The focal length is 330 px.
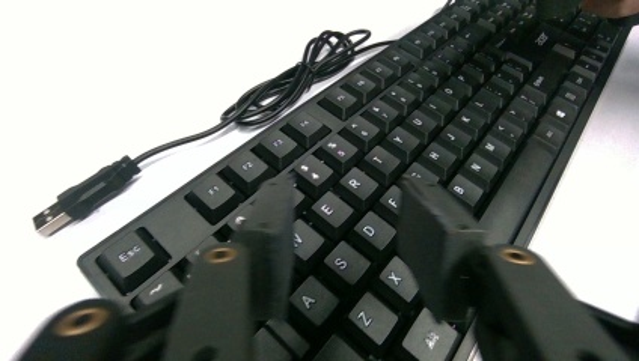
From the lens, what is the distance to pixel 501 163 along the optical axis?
16.4 cm

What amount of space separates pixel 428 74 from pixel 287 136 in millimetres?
101

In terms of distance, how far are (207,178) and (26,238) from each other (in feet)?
0.262

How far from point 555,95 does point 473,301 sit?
0.196 meters

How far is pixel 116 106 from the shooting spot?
0.190m

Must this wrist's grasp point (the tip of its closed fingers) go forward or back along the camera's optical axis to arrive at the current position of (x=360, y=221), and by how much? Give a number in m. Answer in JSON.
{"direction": "forward", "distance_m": 0.022}

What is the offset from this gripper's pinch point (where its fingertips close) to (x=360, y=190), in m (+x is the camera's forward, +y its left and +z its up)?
(0.031, -0.008, 0.002)

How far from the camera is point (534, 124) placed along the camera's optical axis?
0.192m

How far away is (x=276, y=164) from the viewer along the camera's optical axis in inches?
5.92

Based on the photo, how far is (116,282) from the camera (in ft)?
0.372

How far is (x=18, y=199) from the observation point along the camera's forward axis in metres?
0.148

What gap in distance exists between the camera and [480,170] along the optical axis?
159mm

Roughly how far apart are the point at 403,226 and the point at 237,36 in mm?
210

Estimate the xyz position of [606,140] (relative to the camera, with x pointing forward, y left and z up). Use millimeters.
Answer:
(210, -188, 25)

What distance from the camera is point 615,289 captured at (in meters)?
0.147

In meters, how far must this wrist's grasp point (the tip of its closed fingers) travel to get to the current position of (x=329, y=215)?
0.024

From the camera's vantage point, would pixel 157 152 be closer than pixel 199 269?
No

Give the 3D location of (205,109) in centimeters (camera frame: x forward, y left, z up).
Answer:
(19.5, 6.7, 4.2)

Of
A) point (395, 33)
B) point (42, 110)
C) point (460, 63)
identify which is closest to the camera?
point (42, 110)

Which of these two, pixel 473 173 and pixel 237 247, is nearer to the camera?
pixel 237 247

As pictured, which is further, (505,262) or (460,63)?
(460,63)

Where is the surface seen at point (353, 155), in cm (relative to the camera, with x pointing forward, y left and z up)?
(15.5, -1.7, 1.1)

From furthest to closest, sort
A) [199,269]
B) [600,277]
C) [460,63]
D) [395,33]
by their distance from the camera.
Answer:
[395,33], [460,63], [600,277], [199,269]

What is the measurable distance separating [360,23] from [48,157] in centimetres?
23.6

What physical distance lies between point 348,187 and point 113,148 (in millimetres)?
126

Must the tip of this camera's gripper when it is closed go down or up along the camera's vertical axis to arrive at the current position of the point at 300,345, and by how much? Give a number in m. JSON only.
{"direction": "down", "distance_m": 0.048}

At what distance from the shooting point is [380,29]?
0.270 metres
